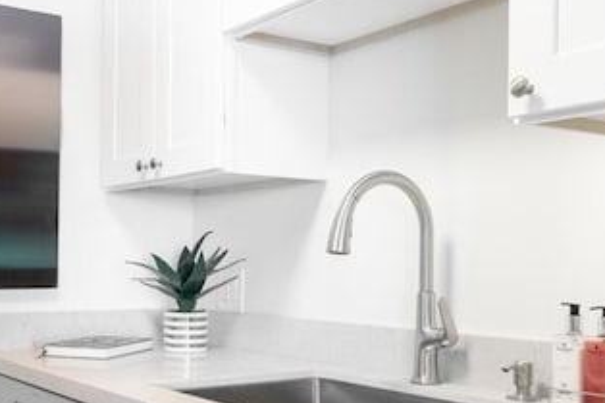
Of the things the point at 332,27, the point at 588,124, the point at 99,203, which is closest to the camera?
the point at 588,124

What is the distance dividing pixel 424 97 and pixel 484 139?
207 mm

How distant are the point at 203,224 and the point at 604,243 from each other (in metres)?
1.34

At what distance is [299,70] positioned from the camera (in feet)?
6.85

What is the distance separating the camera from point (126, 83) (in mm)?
2290

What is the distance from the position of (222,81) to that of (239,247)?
0.61 meters

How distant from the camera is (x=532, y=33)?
1.23 m

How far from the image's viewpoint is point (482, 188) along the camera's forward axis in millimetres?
1734

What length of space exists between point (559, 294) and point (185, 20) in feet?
3.70

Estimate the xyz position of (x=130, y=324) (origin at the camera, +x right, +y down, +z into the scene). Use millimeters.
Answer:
(-528, 377, 2370)

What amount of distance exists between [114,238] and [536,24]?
59.8 inches

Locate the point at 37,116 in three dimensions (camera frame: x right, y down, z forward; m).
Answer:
(-0.75, -0.24, 2.21)

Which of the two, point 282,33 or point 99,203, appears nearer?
point 282,33

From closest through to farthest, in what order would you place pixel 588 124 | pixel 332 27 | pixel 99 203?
pixel 588 124 < pixel 332 27 < pixel 99 203

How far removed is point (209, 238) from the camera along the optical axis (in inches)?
98.8

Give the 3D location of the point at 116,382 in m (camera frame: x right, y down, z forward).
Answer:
(-0.39, 0.38, 1.60)

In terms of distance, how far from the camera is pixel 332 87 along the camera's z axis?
7.01ft

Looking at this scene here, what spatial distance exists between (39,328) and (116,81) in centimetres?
76

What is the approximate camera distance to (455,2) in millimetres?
1793

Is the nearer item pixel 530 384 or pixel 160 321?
pixel 530 384

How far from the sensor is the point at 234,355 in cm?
220

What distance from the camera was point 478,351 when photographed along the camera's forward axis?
169 cm

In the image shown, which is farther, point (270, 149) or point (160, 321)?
point (160, 321)
